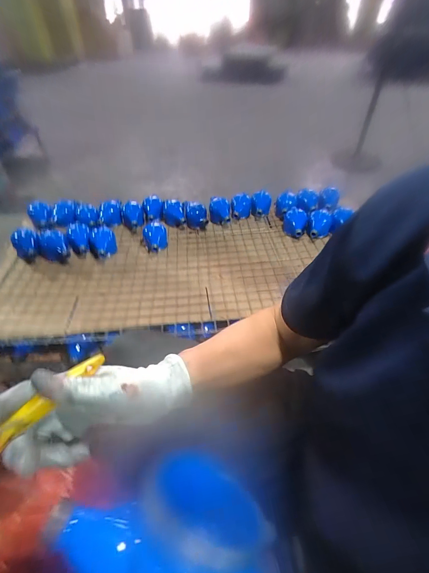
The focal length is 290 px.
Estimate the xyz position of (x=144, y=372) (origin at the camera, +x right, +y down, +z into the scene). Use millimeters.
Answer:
(-74, 91, 305)

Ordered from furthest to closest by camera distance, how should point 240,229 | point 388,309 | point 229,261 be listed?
1. point 240,229
2. point 229,261
3. point 388,309

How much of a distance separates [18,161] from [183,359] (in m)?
1.885

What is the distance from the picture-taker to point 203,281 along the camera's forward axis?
2.945 ft

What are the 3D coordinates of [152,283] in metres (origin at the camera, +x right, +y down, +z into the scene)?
(-0.193, -0.009, 0.895)

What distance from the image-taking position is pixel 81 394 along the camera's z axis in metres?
0.239

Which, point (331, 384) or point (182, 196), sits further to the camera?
point (182, 196)

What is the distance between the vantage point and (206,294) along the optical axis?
84.8cm

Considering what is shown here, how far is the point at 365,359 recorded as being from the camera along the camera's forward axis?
24.8cm

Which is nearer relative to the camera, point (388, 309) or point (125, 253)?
point (388, 309)

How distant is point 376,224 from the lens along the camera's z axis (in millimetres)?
247

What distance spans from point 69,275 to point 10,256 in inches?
10.24

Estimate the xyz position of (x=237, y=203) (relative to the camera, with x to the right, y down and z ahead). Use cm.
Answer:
(8.2, -30.5, 105.3)

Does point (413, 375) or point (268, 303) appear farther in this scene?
point (268, 303)

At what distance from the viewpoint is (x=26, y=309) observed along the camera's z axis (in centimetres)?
79.4

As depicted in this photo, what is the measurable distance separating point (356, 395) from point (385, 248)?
12.7cm

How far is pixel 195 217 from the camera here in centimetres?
103.8

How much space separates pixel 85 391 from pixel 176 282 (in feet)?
2.190

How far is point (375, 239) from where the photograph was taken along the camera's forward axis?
244mm

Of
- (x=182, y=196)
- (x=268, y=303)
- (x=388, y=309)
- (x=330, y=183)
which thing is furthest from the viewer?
(x=330, y=183)

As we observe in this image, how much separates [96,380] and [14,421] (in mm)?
66

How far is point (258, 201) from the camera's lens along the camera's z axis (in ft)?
3.513

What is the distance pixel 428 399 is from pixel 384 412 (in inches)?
1.61
